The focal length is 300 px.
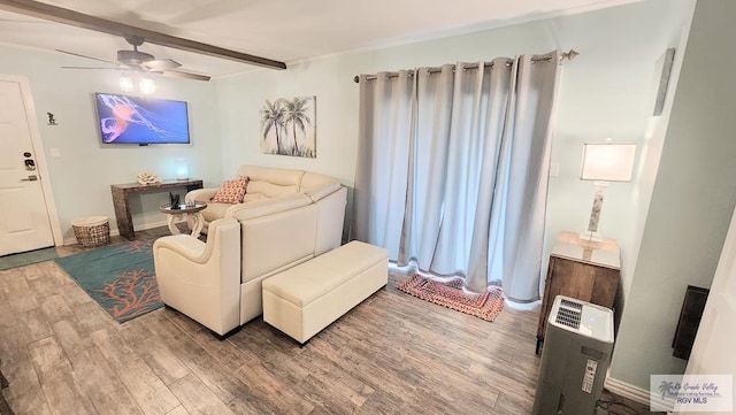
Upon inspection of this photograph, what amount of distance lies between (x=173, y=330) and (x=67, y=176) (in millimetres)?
3251

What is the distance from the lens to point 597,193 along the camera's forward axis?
217 centimetres

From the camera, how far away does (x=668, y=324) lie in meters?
1.67

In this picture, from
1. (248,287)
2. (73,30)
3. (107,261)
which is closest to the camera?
(248,287)

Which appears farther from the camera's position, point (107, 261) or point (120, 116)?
point (120, 116)

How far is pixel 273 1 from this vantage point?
2.31 m

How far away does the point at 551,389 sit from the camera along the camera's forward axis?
1.52 m

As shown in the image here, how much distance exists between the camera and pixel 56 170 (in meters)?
3.91

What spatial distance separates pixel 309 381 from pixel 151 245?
339 cm

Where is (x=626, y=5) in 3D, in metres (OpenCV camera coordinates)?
(1.83, -1.43, 2.16)

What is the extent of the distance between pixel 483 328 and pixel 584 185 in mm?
1425

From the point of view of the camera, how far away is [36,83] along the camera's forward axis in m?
3.64

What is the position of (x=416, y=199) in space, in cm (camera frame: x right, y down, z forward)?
(53, -9, 332)

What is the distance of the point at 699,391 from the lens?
51.8 inches

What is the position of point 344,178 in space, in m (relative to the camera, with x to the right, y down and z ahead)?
(-0.31, -0.38, 4.00)

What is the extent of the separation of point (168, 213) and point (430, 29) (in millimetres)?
3421

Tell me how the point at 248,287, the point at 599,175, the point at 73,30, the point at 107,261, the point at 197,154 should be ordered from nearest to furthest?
1. the point at 599,175
2. the point at 248,287
3. the point at 73,30
4. the point at 107,261
5. the point at 197,154

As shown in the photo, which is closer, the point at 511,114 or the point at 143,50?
the point at 511,114

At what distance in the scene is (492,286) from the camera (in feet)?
9.93

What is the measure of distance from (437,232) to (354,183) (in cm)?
120

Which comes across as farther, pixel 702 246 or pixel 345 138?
pixel 345 138

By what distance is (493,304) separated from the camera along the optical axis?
2803 millimetres

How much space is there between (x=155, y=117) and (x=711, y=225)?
6.00 meters
